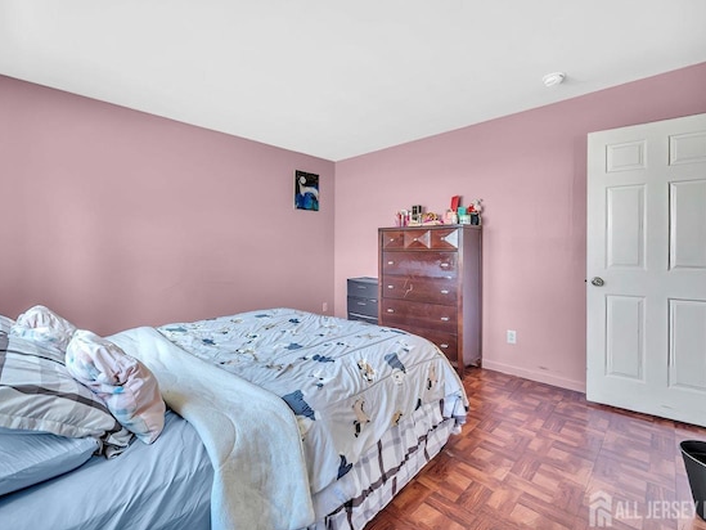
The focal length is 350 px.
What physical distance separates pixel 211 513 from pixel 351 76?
2.52 metres

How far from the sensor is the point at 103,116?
2.75 m

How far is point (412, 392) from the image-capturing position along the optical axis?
67.4 inches

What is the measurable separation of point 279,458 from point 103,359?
2.06 feet

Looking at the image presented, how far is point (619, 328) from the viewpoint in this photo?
8.33 ft

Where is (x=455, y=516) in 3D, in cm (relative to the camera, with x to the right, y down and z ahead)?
(44, 109, 154)

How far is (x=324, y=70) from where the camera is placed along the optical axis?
2.33m

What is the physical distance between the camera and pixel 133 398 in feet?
3.28

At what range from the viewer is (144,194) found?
299 centimetres

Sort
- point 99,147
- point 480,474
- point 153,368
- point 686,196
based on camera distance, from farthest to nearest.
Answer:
point 99,147 > point 686,196 > point 480,474 > point 153,368

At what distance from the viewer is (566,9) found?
1816 mm

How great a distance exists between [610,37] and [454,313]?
208 centimetres

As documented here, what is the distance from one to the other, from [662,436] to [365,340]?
1911mm

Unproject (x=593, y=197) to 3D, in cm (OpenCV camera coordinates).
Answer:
(172, -49, 259)

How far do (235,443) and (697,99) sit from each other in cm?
338

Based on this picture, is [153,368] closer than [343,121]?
Yes

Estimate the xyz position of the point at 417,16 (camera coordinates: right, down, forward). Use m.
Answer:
(0.33, -1.29, 1.83)

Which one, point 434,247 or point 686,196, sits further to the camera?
point 434,247

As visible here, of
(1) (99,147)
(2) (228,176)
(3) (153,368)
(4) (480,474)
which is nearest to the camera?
(3) (153,368)

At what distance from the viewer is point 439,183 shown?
12.0ft

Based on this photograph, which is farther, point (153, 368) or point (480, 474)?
point (480, 474)

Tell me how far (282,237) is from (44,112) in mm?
2318

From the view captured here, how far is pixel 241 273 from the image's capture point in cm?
371
